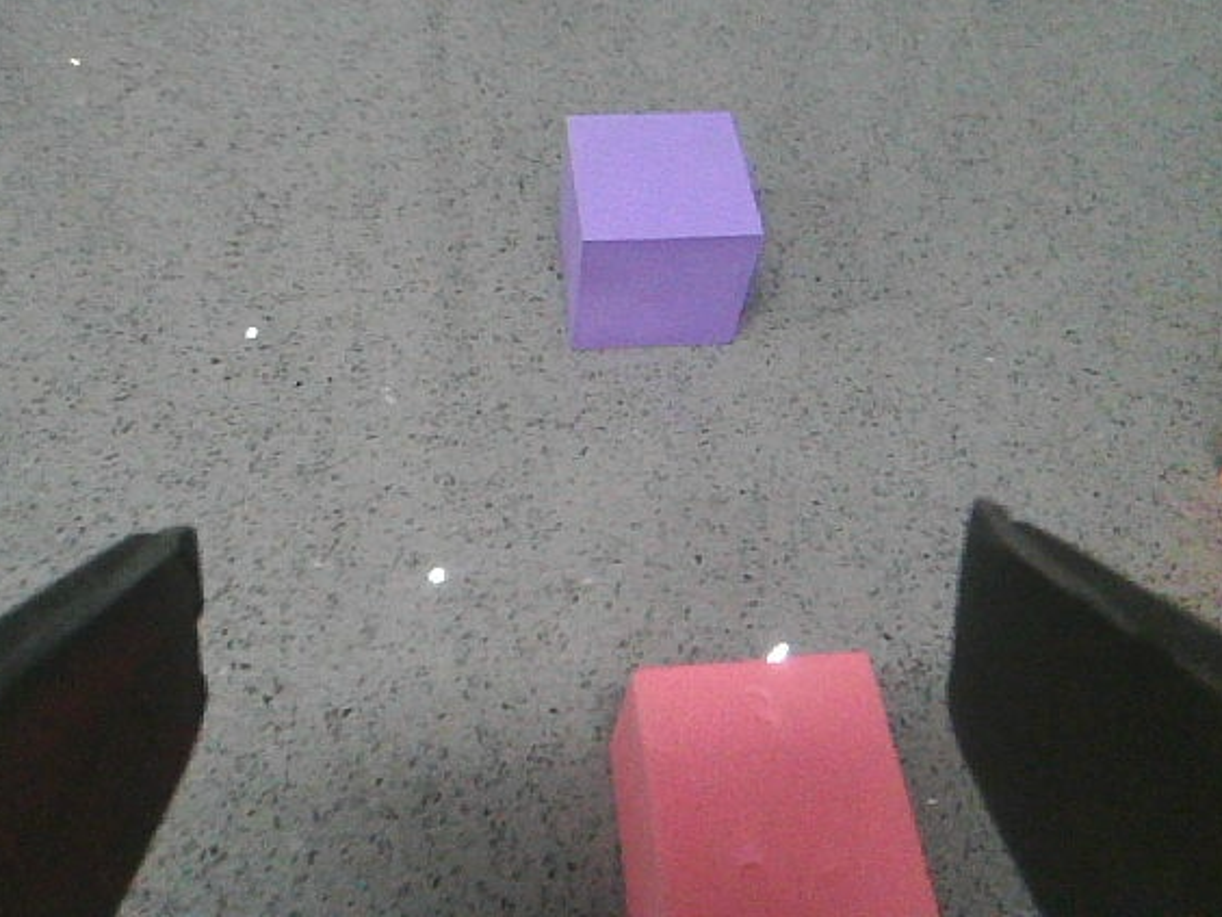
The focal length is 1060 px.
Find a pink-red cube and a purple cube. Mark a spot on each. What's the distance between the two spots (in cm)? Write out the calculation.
Pink-red cube: at (770, 790), depth ≈ 24.5 cm
Purple cube: at (659, 230), depth ≈ 34.7 cm
Difference in the image plane ≈ 14.1 cm
Depth difference = 34.7 − 24.5 = 10.2 cm
Straight-line distance = √(difference in the image plane² + depth difference²) = √(14.1² + 10.2²) = 17.4 cm
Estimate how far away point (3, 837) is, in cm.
6.9
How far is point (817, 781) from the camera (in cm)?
24.7
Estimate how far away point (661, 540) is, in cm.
34.5
